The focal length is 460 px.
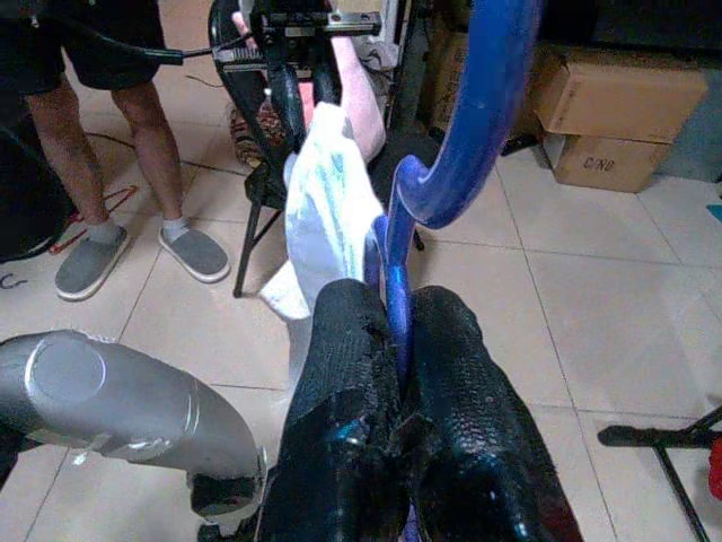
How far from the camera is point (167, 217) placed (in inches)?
48.38

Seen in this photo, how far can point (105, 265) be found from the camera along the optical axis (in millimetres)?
1181

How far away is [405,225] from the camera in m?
0.084

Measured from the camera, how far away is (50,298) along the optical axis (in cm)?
113.2

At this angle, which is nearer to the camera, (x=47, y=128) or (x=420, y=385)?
(x=420, y=385)

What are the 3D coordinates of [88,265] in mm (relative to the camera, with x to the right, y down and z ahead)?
(-701, -5, 1172)

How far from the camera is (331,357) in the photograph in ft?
0.226

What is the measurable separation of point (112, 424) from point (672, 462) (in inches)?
42.99

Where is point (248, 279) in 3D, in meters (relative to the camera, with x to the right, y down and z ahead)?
(-0.300, 0.032, 1.228)

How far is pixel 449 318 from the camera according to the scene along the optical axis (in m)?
0.080

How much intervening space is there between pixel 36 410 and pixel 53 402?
0.036 ft

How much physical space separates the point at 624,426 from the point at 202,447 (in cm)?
95.1

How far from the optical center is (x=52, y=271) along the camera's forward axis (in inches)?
47.09

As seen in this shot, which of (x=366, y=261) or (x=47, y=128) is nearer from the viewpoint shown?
(x=366, y=261)

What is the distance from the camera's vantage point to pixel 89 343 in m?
0.365

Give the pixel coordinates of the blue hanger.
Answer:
(467, 147)

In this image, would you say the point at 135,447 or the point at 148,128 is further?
the point at 148,128

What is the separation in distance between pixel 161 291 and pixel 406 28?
97.9cm
